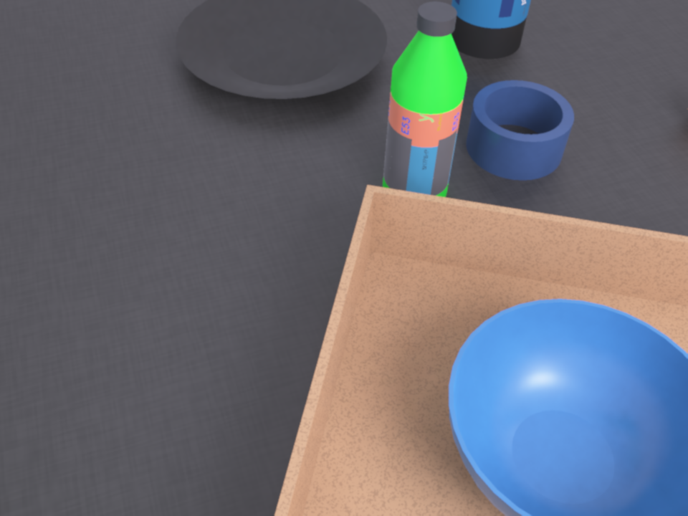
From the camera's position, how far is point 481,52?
33.66 inches

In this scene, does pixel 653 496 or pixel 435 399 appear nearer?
pixel 653 496

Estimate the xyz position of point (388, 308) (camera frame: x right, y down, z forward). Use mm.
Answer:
(37, 42, 610)

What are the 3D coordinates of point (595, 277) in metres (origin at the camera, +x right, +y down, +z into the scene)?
(0.209, 0.016, 0.617)

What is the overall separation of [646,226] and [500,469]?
30.2cm

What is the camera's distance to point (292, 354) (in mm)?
581

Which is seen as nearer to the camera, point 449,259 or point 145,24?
point 449,259

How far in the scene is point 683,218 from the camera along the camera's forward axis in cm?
69.3

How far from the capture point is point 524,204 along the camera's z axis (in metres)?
0.700

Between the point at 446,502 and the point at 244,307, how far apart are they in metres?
0.225

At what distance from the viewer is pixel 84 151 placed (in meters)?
0.735

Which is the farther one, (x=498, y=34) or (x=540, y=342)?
(x=498, y=34)

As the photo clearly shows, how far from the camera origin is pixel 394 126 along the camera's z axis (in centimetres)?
63.6

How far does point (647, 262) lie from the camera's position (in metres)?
0.592

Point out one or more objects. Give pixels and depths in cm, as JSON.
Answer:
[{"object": "bottle", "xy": [425, 106], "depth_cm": 60.3}, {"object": "bowl", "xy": [572, 412], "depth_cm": 54.4}]

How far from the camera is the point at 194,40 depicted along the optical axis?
842mm

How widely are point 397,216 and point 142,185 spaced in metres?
0.256

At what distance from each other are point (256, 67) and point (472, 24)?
0.248 metres
